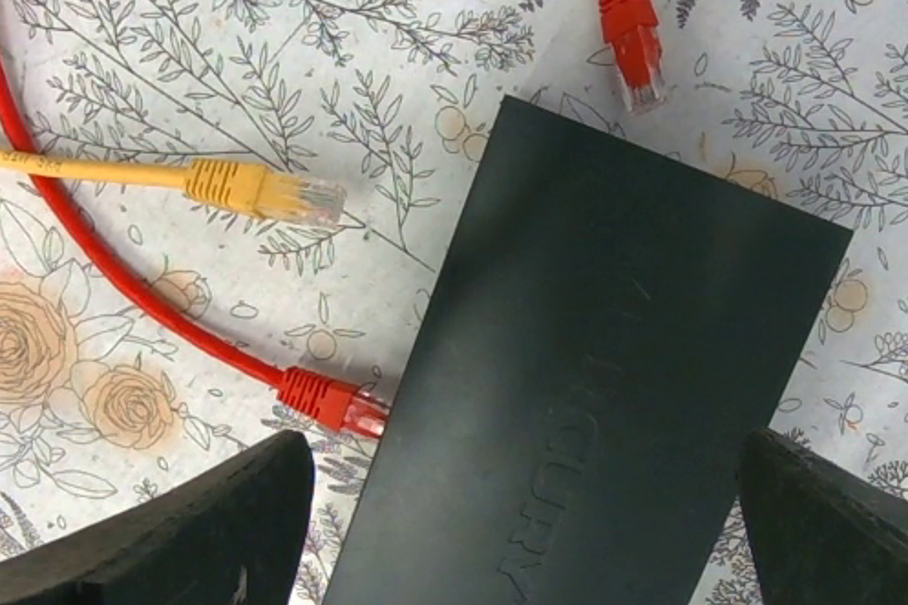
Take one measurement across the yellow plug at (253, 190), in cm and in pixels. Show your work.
Real span: about 4.3 cm
Opposite edges: (187, 177), (343, 208)
Span in pixels = sqrt((343 - 187)^2 + (208 - 177)^2) = 159 px
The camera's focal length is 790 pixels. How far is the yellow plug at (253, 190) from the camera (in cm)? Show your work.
Distance = focal length * real span / span in pixels = 790 * 4.3 / 159 = 21.4 cm
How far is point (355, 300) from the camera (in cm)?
23.9
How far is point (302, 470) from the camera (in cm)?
14.2
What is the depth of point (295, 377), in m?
0.231
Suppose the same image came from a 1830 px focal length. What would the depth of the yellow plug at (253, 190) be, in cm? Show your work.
Distance = focal length * real span / span in pixels = 1830 * 4.3 / 159 = 49.5 cm
